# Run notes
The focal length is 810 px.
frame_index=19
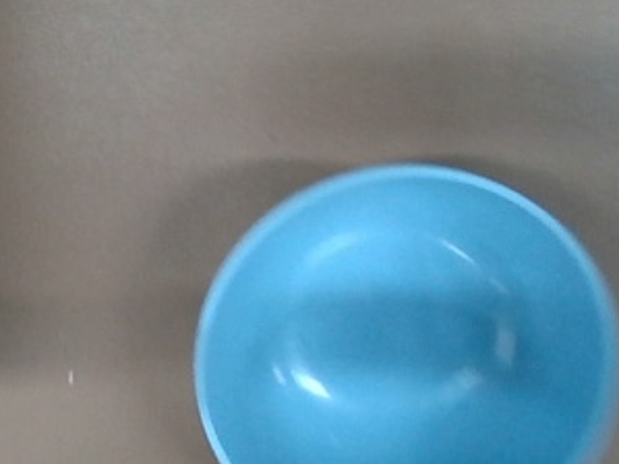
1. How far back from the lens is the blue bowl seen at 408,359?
301 millimetres
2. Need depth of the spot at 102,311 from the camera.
306 millimetres
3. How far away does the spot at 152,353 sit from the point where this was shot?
310 millimetres
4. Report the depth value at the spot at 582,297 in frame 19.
272 millimetres
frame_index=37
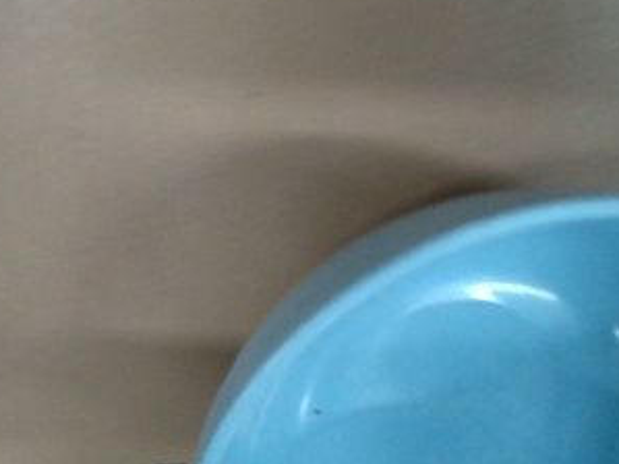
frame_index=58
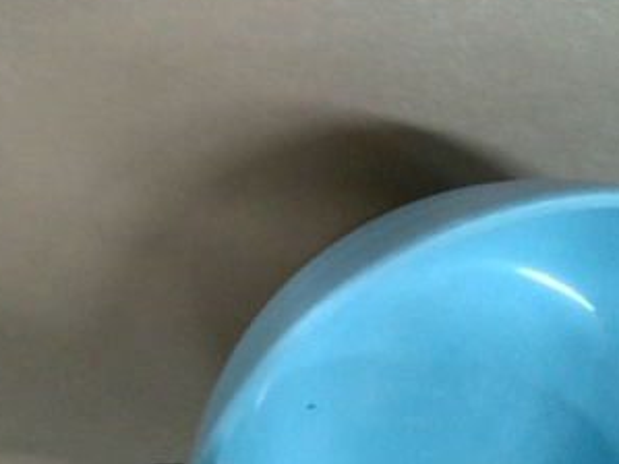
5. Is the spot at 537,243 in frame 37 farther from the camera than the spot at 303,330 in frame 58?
yes
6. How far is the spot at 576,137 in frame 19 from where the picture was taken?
302 millimetres
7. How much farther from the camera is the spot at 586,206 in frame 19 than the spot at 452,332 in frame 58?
134 millimetres
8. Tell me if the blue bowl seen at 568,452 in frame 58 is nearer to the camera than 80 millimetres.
no
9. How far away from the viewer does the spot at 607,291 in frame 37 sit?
180 millimetres
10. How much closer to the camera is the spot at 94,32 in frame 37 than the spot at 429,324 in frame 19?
129 millimetres
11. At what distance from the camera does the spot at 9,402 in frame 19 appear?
311 millimetres
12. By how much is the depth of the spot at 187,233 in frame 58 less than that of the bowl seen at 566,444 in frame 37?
28 millimetres
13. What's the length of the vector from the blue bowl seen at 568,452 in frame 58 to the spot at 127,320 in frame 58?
104 millimetres
